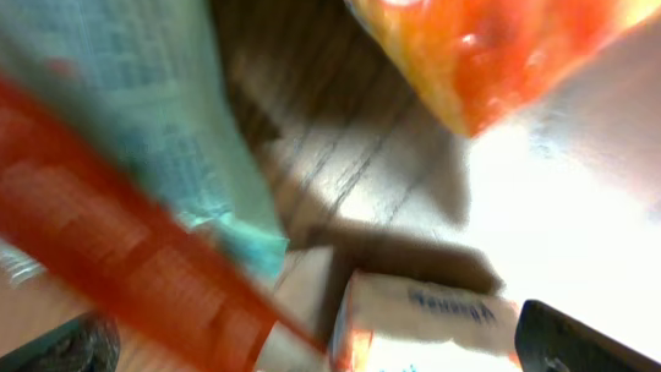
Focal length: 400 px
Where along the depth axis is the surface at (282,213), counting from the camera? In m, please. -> 0.12 metres.
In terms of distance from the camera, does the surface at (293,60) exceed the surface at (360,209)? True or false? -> False.
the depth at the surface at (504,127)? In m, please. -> 0.11 metres.
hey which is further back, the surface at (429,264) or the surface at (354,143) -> The surface at (429,264).
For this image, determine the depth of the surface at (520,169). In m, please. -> 0.11 metres.
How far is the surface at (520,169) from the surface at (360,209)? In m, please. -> 0.05 metres.
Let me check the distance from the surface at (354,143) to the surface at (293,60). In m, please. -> 0.03 metres.
